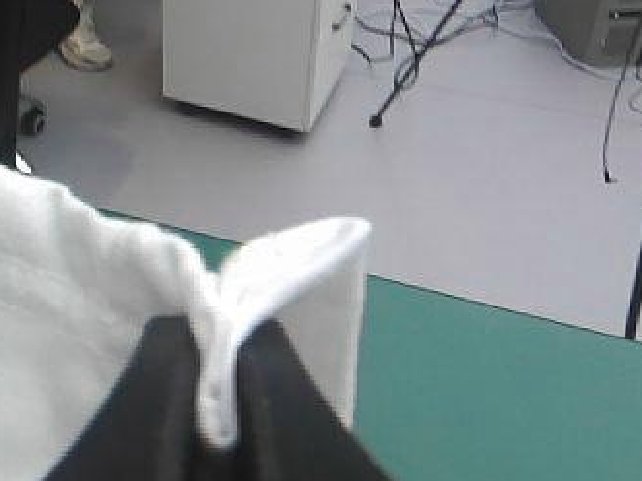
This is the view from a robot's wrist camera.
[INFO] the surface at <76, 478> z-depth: 0.08 m
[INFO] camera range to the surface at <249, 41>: 2.09 m
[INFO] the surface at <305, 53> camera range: 2.07 m
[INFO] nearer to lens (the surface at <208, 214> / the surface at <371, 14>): The surface at <208, 214>
